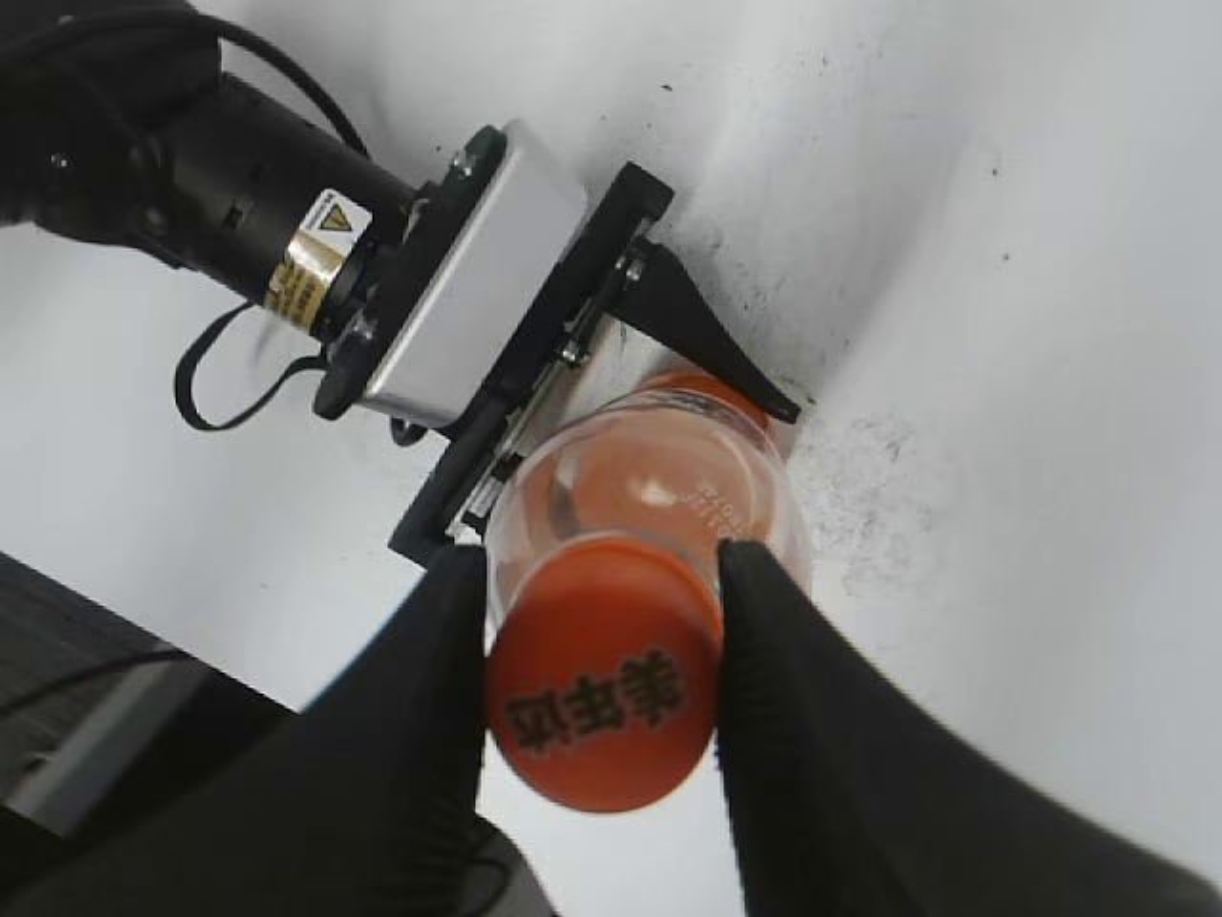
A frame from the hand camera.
the orange cap at (604,658) width (real):
2.6 cm
3D distance between the orange cap at (604,658) and the bottle at (566,692):
0.6 cm
